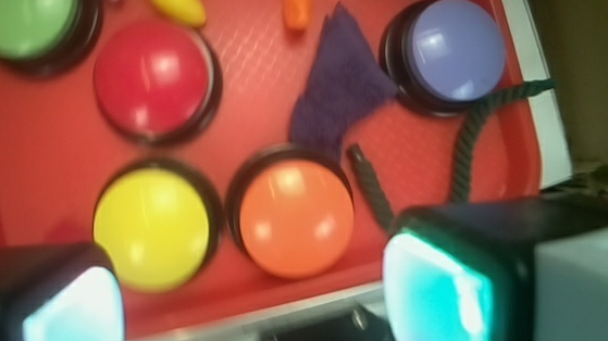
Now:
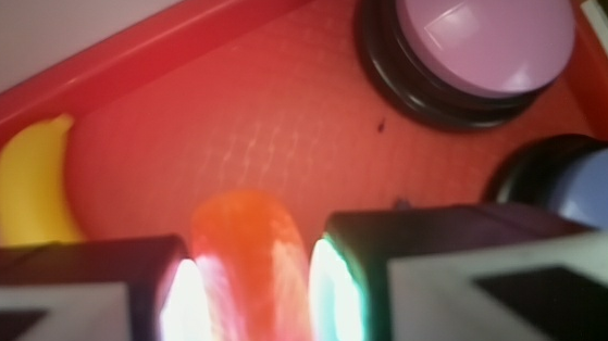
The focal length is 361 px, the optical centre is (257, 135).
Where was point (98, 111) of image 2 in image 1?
out of view
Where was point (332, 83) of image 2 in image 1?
out of view
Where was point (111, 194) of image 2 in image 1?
out of view
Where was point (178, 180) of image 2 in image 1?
out of view
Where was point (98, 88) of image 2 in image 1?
out of view
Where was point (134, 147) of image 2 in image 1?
out of view
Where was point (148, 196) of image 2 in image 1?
out of view
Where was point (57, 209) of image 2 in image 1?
out of view
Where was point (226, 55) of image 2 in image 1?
out of view
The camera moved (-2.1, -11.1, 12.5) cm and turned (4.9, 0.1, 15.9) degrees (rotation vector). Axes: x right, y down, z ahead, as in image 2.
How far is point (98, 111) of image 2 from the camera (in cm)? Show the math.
In image 1: out of view, so can't triangulate
Depth by eye ≈ 15.0 cm
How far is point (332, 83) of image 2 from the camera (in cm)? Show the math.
In image 1: out of view, so can't triangulate
Depth by eye ≈ 15.4 cm
